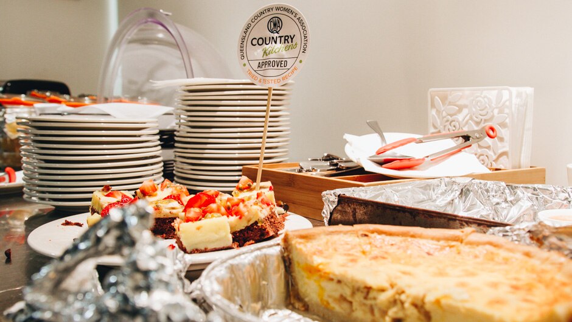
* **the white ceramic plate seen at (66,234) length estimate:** 11.7 inches
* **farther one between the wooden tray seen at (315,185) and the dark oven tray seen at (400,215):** the wooden tray
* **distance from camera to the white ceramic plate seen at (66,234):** 27.5 inches
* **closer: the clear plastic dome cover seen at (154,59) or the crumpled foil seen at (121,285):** the crumpled foil
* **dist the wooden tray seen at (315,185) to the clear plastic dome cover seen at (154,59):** 24.8 inches
